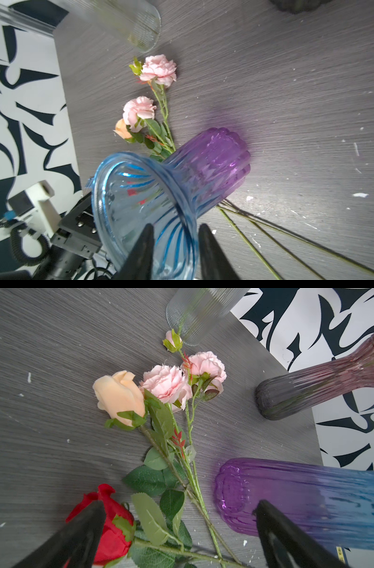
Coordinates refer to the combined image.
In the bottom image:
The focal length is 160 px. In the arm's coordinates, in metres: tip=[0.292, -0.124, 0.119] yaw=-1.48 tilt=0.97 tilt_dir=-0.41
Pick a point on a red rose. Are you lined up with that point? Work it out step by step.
Red rose: at (114, 544)
Where the gripper would land, going straight down: (134, 501)
Offset right in the image ≈ -0.014 m
Offset up in the image ≈ -0.029 m
Image right, in the arm's axes = (cos(yaw), sin(yaw)) = (cos(-1.48), sin(-1.48)) = (0.091, -0.996)
Image up, in the arm's axes = (-sin(yaw), cos(yaw)) = (0.996, 0.091)
Move = offset right × image right + offset up × image up = -0.014 × (0.091, -0.996) + (-0.029) × (0.996, 0.091) = (-0.030, 0.011) m
New position = tip + move = (0.292, -0.124) + (-0.030, 0.011) = (0.262, -0.113) m
Length of the move = √((-0.030)² + 0.011²) = 0.032 m
Lined up (within 0.02 m)? 0.032 ≥ 0.02, so no
